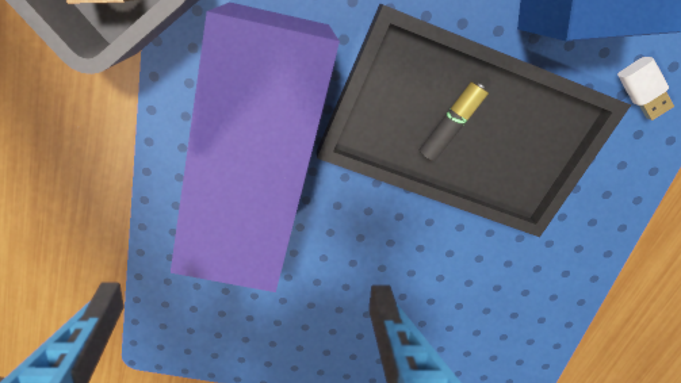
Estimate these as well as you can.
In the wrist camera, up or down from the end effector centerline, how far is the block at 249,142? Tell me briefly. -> 2.6 cm up in the wrist view.
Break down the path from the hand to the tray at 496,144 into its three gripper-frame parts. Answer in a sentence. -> Move 12.7 cm right, 0.3 cm up and 11.6 cm forward.
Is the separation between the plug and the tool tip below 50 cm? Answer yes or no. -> yes
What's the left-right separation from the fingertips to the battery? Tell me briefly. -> Roughly 9.9 cm right.
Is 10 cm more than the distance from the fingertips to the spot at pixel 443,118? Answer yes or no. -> no
